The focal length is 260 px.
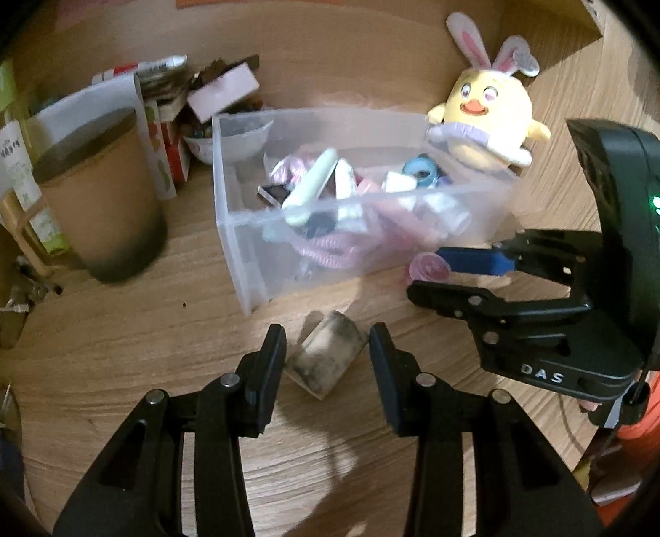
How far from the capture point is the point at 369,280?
0.189 metres

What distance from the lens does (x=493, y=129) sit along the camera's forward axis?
272 millimetres

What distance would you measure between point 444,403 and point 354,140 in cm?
27.1

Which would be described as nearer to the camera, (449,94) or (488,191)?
(488,191)

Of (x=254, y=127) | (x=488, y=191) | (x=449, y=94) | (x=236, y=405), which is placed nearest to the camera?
(x=236, y=405)

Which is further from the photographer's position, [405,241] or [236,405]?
[405,241]

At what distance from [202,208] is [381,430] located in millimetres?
236

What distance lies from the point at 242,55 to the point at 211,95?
0.094 metres

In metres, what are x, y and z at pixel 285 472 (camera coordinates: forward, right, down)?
(0.102, -0.023, 0.105)

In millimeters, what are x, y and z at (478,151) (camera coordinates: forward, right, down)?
(225, 161, -126)

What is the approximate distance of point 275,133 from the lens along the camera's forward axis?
226mm

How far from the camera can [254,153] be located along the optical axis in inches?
9.26

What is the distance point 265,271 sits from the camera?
13.8 centimetres

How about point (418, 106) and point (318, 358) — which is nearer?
point (318, 358)

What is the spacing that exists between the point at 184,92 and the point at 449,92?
42.8cm

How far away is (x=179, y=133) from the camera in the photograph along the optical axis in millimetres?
208

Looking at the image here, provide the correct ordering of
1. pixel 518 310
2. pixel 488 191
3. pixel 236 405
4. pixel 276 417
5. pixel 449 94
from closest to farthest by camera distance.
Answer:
pixel 236 405 → pixel 518 310 → pixel 276 417 → pixel 488 191 → pixel 449 94

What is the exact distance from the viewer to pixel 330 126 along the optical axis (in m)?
0.241

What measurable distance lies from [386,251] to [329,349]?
8.8 cm

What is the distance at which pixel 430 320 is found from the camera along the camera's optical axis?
0.562 feet

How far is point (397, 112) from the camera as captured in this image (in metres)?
0.252

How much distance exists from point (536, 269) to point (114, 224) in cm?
28.3

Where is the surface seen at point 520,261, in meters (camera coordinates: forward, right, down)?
(0.139, 0.129, -0.004)
